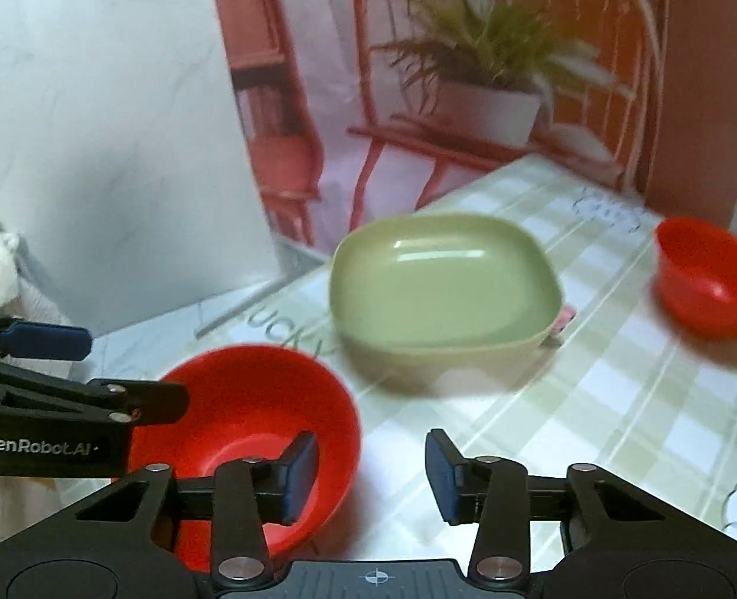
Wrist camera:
Q1. Compute the depth difference, the spot at [538, 165] minus the spot at [589, 325].
A1. about 22.2 cm

Q2. farther from camera: the spot at [546, 213] or the spot at [723, 479]?
A2. the spot at [546, 213]

Q3. How far is the spot at [39, 580] from where the picture was taken?
A3. about 3.9 cm

Q4. Which would the camera see as farther away: the spot at [293, 388] or the spot at [457, 269]?
A4. the spot at [457, 269]

